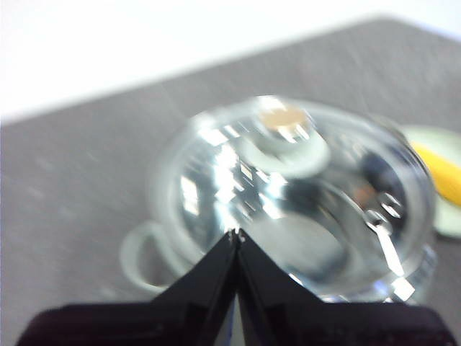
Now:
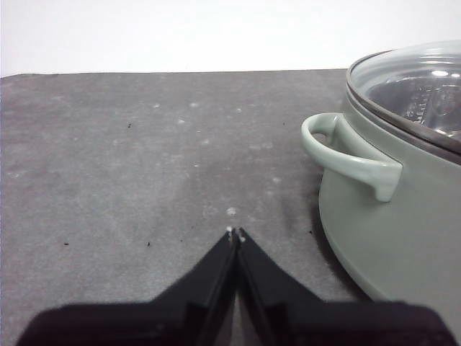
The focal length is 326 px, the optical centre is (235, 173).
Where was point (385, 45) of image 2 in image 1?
[219, 46]
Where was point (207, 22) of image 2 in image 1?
[35, 65]
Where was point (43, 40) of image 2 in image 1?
out of view
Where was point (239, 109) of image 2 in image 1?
[96, 159]
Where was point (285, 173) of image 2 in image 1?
hidden
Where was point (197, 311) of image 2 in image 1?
on the gripper
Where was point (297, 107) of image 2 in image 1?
[151, 140]
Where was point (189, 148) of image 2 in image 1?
[52, 227]
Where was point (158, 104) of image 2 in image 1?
[8, 176]
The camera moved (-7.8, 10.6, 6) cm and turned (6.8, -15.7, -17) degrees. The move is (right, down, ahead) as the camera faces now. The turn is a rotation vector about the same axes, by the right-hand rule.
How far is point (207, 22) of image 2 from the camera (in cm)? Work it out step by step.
Match in image 1: (35, 65)
Lens distortion: small
Without the rotation = (35, 65) rotated by (-6.8, 15.7, 17) degrees = (174, 81)
Shift in y = 81 − 22 = 59 px
Pixels from centre = 81 − 173 = -92 px
Depth = (focal length × move down − pixels from centre × move ahead) ÷ shift = (326 × 10.6 − (-92) × 6) ÷ 59 = (3455.6 − (-552)) ÷ 59 = 4007.6 ÷ 59 = 67.9 cm
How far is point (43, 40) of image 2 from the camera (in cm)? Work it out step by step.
Match in image 1: out of view, so can't triangulate
Estimated depth ≈ 68.3 cm
